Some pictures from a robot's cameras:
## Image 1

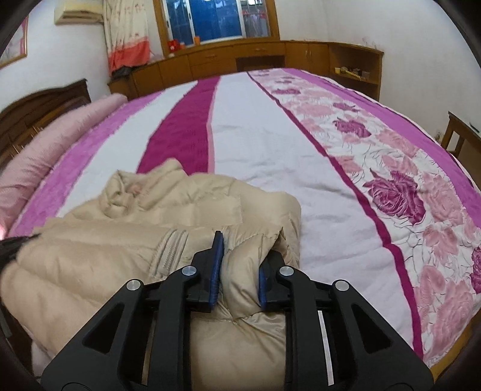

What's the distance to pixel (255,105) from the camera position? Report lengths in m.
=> around 0.512 meters
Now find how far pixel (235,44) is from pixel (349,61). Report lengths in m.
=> around 1.237 meters
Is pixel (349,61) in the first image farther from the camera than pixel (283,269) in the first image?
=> yes
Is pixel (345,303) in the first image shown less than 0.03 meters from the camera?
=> no
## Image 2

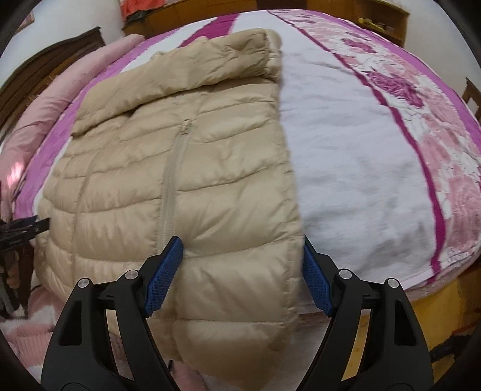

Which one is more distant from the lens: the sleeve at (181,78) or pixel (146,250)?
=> the sleeve at (181,78)
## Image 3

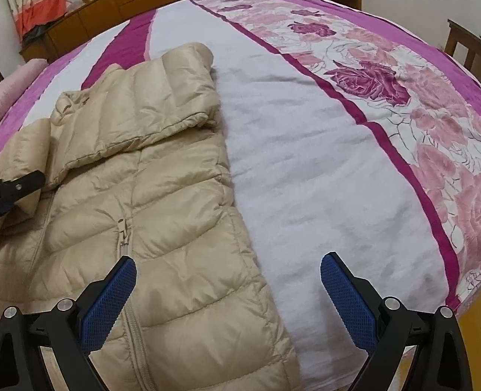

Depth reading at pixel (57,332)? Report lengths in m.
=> around 0.043 meters
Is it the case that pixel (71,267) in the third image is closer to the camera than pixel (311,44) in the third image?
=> yes
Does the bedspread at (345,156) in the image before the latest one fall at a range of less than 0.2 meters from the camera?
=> yes
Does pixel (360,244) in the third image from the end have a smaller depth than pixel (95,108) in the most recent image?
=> yes
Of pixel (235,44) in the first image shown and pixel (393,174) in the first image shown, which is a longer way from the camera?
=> pixel (235,44) in the first image shown
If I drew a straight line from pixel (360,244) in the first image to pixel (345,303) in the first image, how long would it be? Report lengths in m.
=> around 0.150 meters
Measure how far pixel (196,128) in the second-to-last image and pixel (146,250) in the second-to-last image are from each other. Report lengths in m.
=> around 0.113 meters
